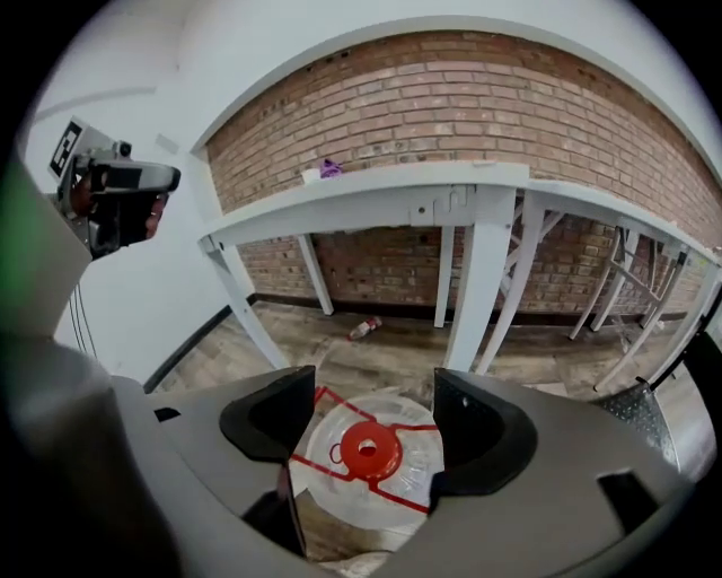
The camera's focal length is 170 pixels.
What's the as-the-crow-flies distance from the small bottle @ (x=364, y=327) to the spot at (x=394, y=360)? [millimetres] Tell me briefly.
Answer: ~247 mm
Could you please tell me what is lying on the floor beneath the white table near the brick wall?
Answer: A small bottle with some red on it is lying on the floor beneath the white table.
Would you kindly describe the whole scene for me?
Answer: The view shows a room with a brick wall, white walls and a wood-look floor, with white tables standing along the bricks. Two dark-tipped gripper fingers are in the foreground, with a round, clear object with a red centre and red strips between them. Another gripper-like device is visible on the left.
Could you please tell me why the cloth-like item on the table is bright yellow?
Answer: It's actually purple, not yellow.
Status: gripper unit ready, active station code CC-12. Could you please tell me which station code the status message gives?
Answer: The active station code is CC-12.
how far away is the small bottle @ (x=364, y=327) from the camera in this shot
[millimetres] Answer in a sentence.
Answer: The small bottle @ (x=364, y=327) sits about 935 mm away.
